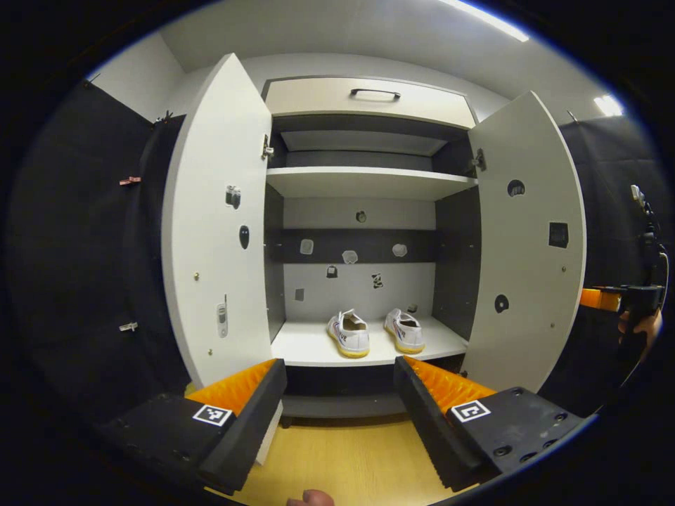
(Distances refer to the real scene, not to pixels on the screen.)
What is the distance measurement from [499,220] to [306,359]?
1.711ft

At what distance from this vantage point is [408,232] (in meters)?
0.715

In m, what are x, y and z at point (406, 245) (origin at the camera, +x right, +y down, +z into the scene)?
(0.226, -0.028, 0.716)

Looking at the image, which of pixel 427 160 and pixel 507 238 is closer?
pixel 507 238

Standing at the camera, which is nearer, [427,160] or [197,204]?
[197,204]

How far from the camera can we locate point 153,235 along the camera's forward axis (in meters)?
0.734

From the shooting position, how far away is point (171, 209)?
0.506ft

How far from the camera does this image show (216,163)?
220 mm

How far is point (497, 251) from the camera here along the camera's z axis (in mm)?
372

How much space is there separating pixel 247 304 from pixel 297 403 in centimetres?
38.0

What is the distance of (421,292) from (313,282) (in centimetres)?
36.6

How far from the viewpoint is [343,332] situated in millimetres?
488

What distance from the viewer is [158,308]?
28.65 inches

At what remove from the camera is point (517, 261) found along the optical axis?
0.310 meters

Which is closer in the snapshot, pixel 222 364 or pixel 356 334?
pixel 222 364

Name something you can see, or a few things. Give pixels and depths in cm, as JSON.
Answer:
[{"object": "cabinet", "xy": [370, 179], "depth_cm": 50.3}]

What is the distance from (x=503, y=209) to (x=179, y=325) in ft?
1.766

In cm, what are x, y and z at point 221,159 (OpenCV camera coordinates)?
(-14.4, -13.1, 22.9)
